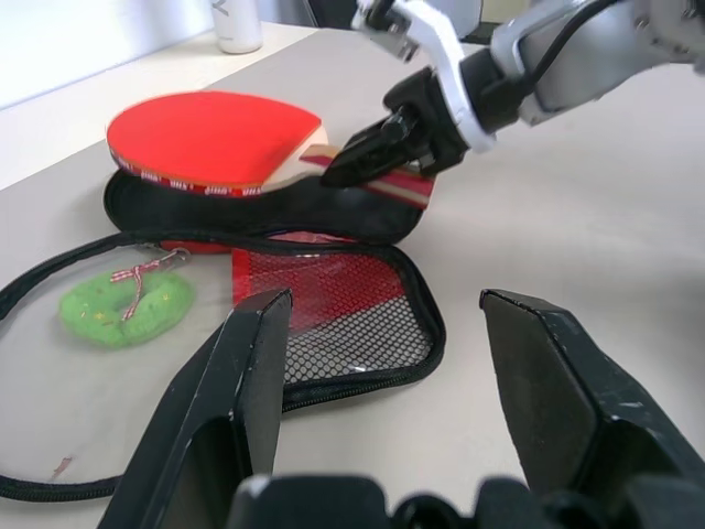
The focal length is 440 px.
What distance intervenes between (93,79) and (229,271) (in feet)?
1.768

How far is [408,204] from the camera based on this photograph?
324mm

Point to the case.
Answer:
(165, 208)

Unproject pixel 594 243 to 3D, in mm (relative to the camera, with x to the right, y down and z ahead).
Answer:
(174, -16, 312)

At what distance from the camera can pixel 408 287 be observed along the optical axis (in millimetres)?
279

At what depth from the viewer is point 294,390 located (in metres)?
0.218

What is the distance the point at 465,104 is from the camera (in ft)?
0.779

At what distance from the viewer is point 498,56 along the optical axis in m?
0.232

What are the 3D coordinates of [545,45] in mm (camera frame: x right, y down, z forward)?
(98, -112, 219)

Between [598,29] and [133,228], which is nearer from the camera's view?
[598,29]

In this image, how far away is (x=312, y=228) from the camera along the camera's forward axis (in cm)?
30.9

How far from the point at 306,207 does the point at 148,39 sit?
61.7 centimetres

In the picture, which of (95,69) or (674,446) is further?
(95,69)

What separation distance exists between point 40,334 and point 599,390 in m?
0.306

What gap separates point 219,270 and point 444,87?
0.187 m

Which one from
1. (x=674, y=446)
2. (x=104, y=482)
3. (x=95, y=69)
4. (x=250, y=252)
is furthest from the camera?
(x=95, y=69)

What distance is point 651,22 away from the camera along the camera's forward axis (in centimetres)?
19.9

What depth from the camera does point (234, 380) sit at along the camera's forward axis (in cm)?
6.5
